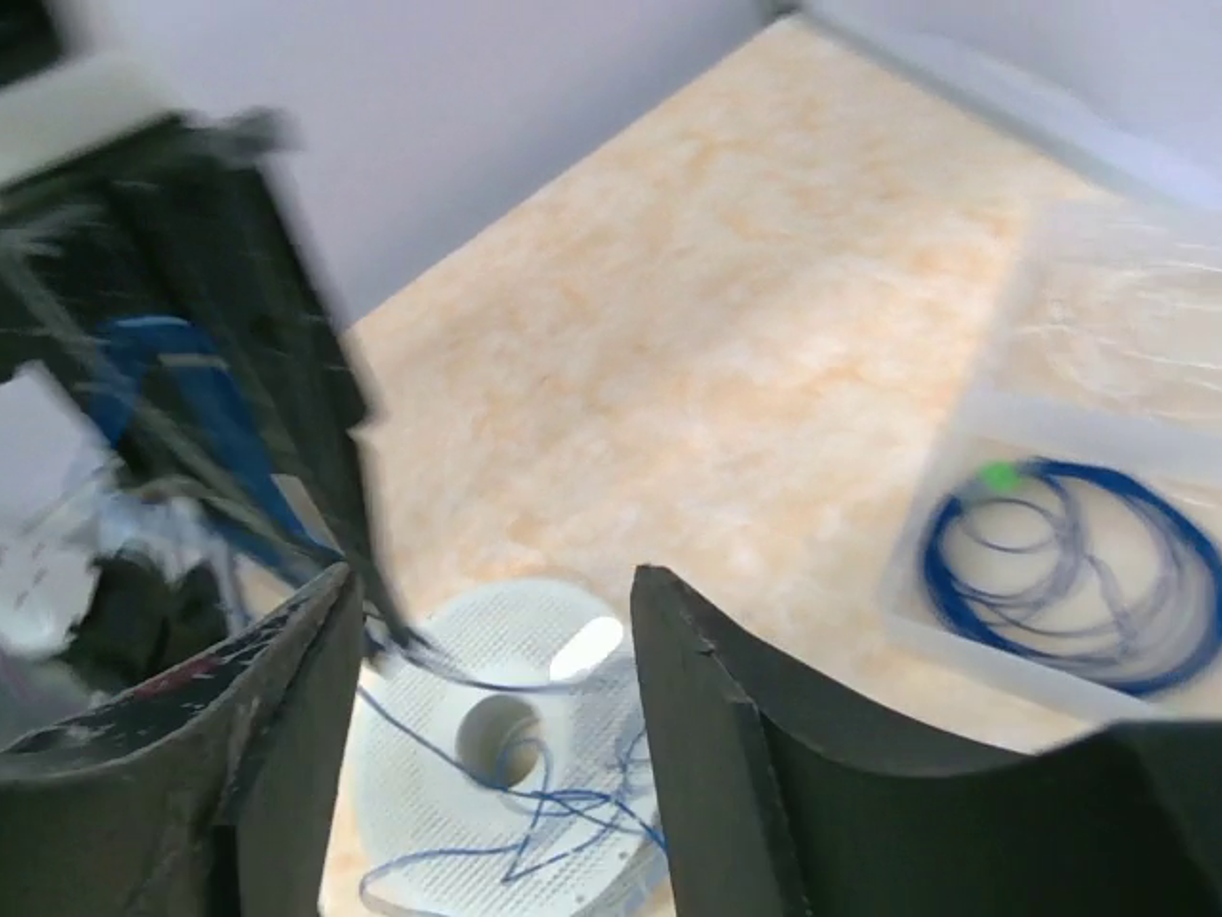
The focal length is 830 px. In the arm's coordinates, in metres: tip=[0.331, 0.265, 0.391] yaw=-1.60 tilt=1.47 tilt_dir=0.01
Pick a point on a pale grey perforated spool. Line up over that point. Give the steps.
Pale grey perforated spool: pixel (592, 868)
Spot straight below the gripper: (783, 867)
Error right in the image ≈ -0.087 m
Error up in the image ≈ -0.003 m
Image right, in the arm's axes = (cos(yaw), sin(yaw)) = (cos(-1.60), sin(-1.60)) = (-0.029, -1.000)
Image up, in the arm's axes = (-sin(yaw), cos(yaw)) = (1.000, -0.029)
Move = error right × image right + error up × image up = -0.087 × (-0.029, -1.000) + (-0.003) × (1.000, -0.029) = (0.000, 0.087) m
Target = tip + move = (0.331, 0.265) + (0.000, 0.087) = (0.331, 0.352) m
Length of the move = √(0.000² + 0.087²) = 0.087 m
Lined up before the move (within 0.02 m)? 0.087 ≥ 0.02, so no
